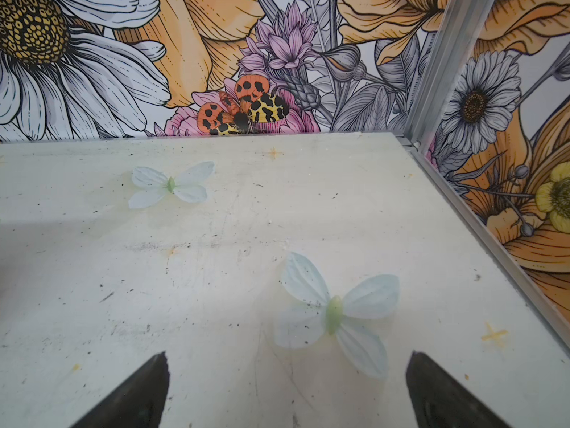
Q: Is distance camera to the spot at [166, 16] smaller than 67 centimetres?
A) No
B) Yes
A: B
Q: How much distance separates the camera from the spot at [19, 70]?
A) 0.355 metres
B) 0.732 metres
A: A
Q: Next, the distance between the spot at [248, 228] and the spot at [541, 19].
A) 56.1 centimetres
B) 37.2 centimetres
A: B
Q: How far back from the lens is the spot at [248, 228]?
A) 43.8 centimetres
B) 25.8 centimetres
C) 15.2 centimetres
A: B
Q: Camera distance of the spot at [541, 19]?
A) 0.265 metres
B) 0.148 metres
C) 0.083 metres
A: A
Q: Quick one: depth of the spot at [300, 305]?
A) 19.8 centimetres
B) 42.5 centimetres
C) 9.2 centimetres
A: A
